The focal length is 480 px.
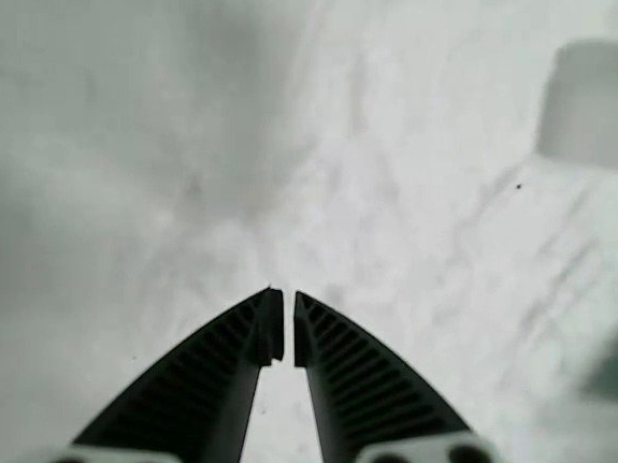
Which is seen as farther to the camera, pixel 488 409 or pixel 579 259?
pixel 488 409

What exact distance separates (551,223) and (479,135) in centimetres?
3.7

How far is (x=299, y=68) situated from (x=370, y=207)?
0.042 m

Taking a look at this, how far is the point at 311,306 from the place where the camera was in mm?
126

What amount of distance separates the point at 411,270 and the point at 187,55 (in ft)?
0.280

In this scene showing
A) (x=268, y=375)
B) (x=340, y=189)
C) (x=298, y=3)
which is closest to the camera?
(x=298, y=3)

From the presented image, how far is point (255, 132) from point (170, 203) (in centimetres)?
3.2

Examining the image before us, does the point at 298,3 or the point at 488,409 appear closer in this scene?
the point at 298,3

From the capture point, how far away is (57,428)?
0.630 ft

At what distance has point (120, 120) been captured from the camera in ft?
0.388

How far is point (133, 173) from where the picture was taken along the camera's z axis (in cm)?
12.7

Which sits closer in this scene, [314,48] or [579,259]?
[314,48]

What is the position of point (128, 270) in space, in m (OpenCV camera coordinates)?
(-0.054, 0.012, 0.145)

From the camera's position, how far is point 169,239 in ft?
0.456

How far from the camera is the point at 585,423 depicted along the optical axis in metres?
0.190

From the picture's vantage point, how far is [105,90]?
11.4 cm

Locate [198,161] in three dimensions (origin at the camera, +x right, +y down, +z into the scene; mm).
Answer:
(-28, -18, 125)

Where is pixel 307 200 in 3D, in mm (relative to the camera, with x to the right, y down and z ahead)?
(0, -8, 132)

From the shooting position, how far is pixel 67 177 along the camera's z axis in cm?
12.7

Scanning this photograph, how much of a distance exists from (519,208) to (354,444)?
0.083 metres

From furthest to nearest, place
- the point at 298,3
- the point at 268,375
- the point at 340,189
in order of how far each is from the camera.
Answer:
the point at 268,375
the point at 340,189
the point at 298,3

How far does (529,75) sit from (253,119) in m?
0.065

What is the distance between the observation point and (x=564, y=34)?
107mm
